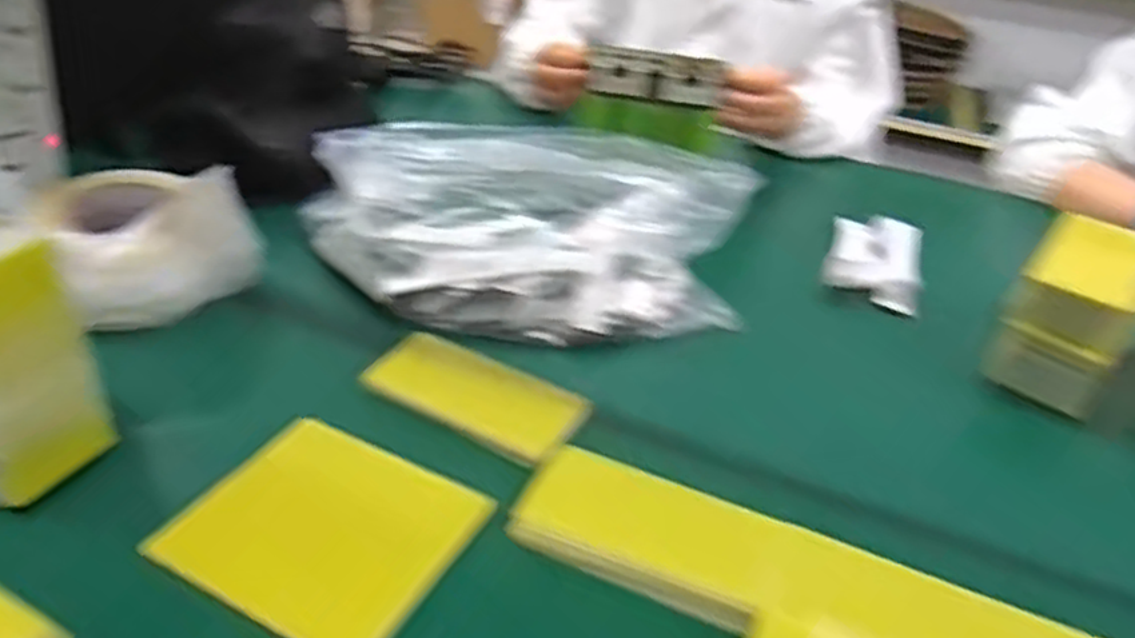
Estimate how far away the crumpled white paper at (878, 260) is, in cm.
88.4
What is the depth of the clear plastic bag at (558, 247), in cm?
77.7
